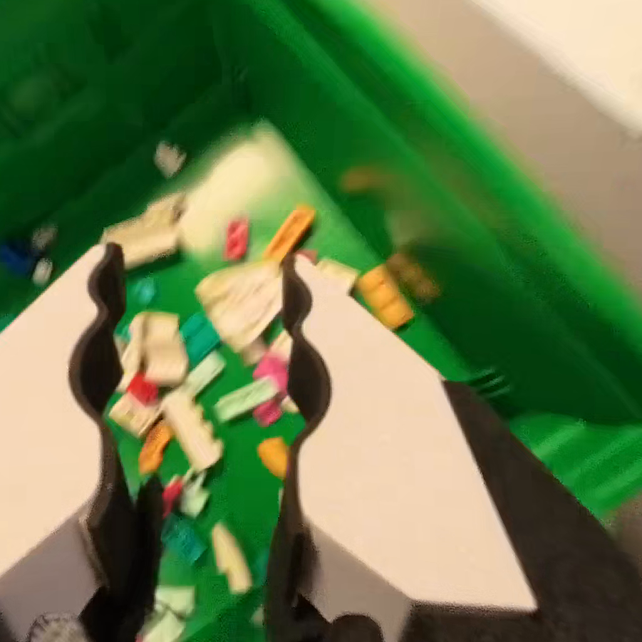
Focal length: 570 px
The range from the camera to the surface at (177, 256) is 24 centimetres.
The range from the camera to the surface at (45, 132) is 20 centimetres.
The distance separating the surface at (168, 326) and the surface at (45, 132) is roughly 9 centimetres.
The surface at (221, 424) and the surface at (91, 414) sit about 15 centimetres from each other.
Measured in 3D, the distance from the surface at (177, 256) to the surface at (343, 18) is 12 centimetres.
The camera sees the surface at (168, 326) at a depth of 23 centimetres.
